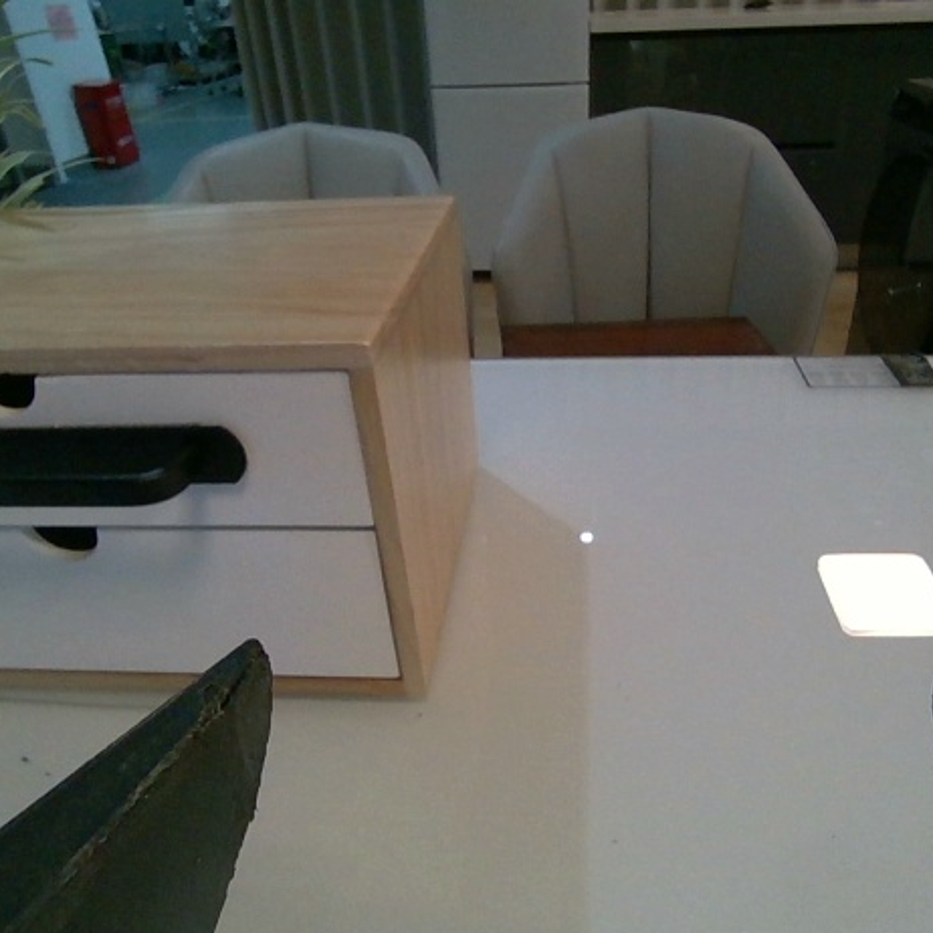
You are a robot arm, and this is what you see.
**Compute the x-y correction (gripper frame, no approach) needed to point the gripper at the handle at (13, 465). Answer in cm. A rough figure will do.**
24 left; 9 down

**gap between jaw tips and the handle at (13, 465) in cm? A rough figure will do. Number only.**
34

